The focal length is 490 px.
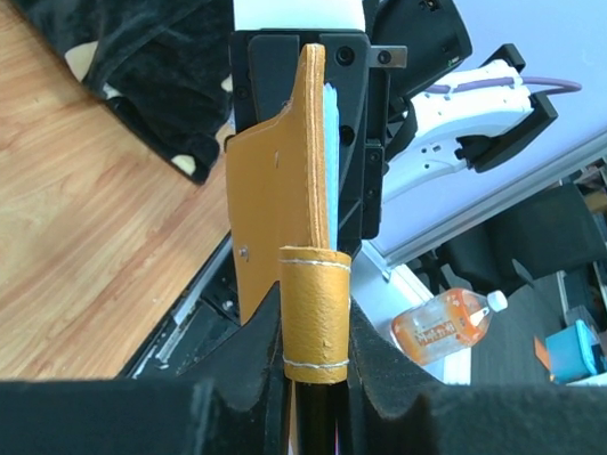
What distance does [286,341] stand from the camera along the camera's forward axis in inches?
3.91

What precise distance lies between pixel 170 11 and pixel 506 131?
16.10 inches

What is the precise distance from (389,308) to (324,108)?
0.85 meters

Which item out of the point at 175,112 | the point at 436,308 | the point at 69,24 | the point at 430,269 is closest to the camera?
the point at 69,24

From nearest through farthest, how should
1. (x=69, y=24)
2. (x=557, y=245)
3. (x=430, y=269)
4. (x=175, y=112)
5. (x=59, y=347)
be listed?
(x=59, y=347) < (x=69, y=24) < (x=175, y=112) < (x=557, y=245) < (x=430, y=269)

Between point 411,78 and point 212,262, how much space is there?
440mm

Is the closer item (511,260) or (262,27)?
(262,27)

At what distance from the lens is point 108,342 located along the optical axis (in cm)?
51.3

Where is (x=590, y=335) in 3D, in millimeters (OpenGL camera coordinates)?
(2315, -873, -3861)

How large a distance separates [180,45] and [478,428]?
64.7cm

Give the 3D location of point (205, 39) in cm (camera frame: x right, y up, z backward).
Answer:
(-12.2, 23.6, -62.2)

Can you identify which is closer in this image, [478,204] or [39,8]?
[39,8]

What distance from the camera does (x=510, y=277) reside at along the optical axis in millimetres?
2360

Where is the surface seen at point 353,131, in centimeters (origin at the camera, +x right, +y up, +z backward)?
(2.1, 4.0, -20.4)

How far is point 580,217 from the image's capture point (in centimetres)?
250.7

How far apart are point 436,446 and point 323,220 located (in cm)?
7.1

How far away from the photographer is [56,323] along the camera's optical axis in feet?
1.59

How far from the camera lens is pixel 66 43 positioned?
60.4 centimetres

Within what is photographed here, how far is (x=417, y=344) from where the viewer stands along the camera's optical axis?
84.5 centimetres

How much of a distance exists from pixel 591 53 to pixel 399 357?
2.566 ft

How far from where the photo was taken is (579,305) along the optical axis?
460.5 cm

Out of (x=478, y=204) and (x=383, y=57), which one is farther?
(x=478, y=204)

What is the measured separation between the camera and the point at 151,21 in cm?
58.2
